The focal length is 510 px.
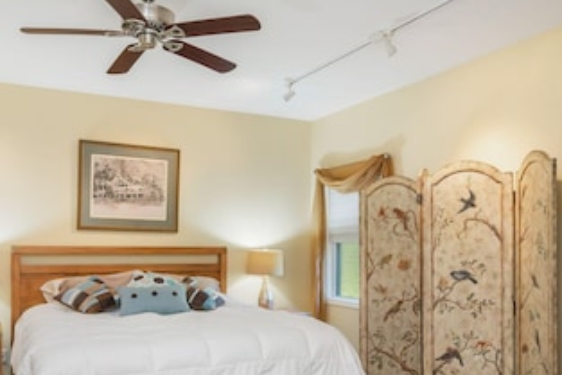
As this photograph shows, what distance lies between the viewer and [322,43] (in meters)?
3.90

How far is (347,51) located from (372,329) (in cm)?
240

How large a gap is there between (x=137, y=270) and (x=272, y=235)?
5.30 feet

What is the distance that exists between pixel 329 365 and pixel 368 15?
88.1 inches

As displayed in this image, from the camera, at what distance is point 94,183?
4817 mm

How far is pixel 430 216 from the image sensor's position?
4.00m

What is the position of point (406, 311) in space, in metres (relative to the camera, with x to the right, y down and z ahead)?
(1.08, 1.10, 4.49)

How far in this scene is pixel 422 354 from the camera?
3.80 metres

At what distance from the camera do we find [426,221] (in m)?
4.00

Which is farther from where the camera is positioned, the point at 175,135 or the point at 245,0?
the point at 175,135

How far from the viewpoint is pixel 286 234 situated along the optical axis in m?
5.88

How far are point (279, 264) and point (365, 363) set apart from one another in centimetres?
133

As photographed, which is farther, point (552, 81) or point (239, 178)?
point (239, 178)

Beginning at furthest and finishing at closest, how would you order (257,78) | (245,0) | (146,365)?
1. (257,78)
2. (245,0)
3. (146,365)

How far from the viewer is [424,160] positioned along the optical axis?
4.70 m

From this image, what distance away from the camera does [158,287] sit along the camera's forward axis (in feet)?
12.9

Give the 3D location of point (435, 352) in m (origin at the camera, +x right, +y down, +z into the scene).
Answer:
(1.13, 1.24, 3.78)

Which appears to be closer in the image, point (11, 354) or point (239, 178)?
point (11, 354)

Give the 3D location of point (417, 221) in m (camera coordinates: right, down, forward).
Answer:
(1.14, 0.32, 4.49)

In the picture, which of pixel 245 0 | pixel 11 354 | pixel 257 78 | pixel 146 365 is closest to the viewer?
pixel 146 365

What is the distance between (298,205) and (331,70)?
194 cm

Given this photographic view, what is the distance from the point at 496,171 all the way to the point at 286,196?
2584mm

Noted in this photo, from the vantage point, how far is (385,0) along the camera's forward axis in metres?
3.27
